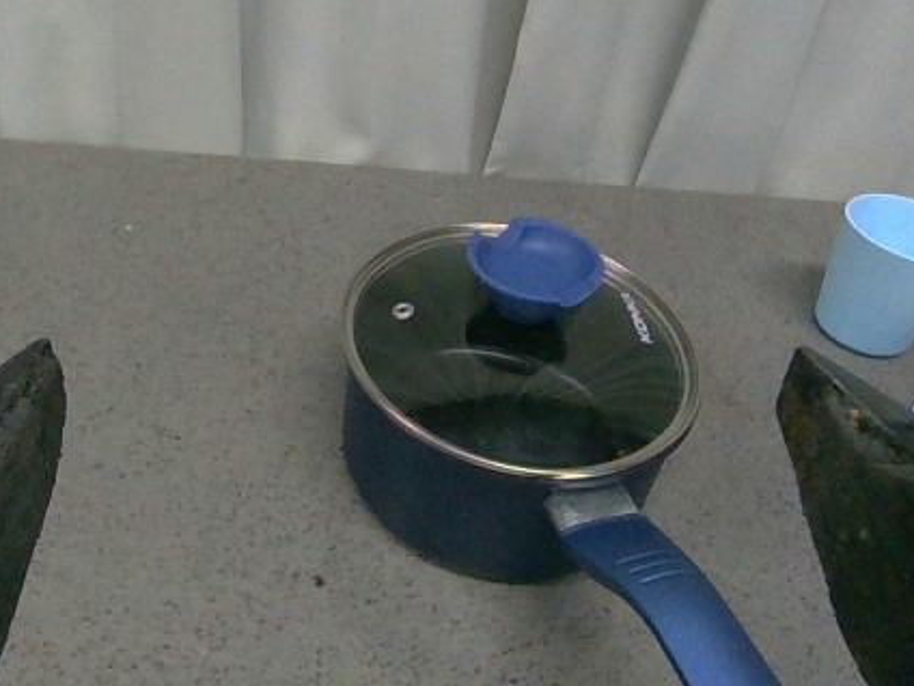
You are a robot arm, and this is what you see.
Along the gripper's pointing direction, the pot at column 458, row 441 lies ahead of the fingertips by 19.1 cm.
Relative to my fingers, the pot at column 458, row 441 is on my right.
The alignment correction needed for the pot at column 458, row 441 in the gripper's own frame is 4.3 cm right and 20.0 cm down.
